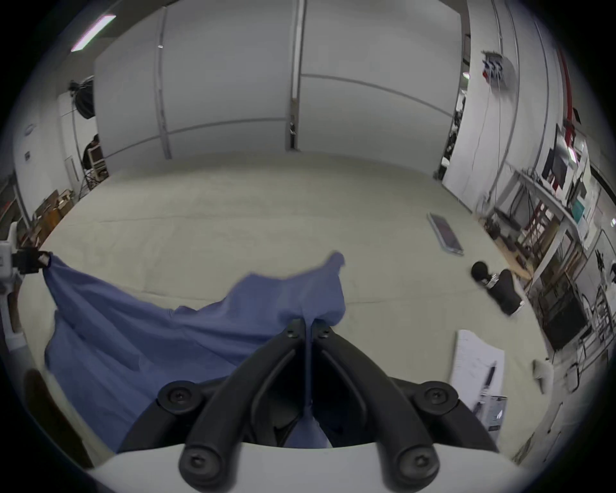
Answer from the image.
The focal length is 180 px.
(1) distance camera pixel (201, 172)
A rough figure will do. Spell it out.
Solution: fifty-seven centimetres
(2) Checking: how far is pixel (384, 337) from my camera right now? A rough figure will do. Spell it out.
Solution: twenty-two centimetres
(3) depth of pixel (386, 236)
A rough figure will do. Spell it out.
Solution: thirty-seven centimetres
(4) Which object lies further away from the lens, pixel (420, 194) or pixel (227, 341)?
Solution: pixel (420, 194)
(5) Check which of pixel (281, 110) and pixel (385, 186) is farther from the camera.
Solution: pixel (281, 110)
